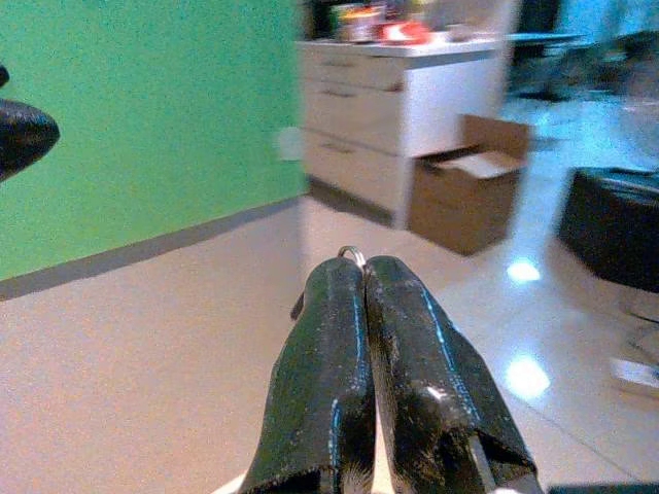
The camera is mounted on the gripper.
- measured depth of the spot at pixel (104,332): 54.1 centimeters
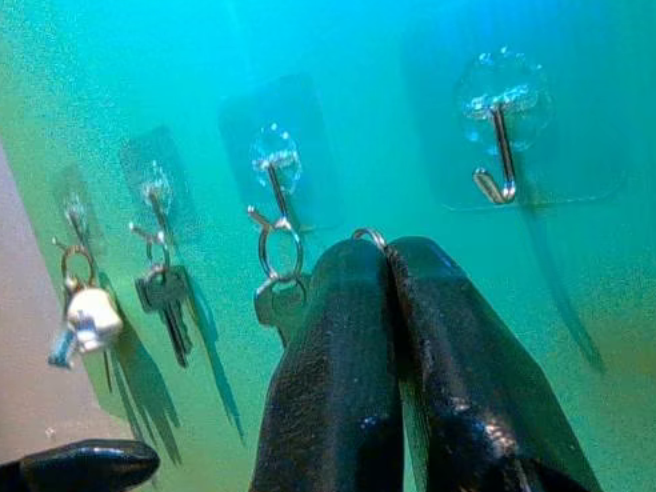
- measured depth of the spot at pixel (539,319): 13.9 centimeters
